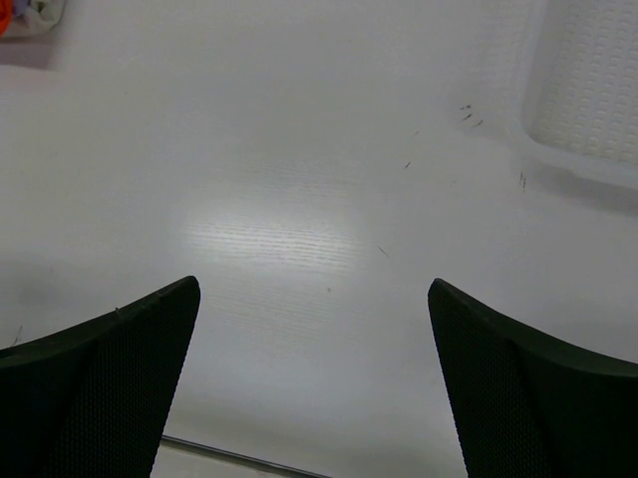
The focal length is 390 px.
the point at (73, 171) depth ... 516 mm
the point at (146, 189)/the point at (591, 214) closer to camera ... The point at (591, 214)
measured depth of the point at (68, 383) ... 75 mm
the point at (342, 37) z-depth ... 456 mm
depth at the point at (53, 154) ... 526 mm
the point at (71, 145) distance to camera ... 521 mm
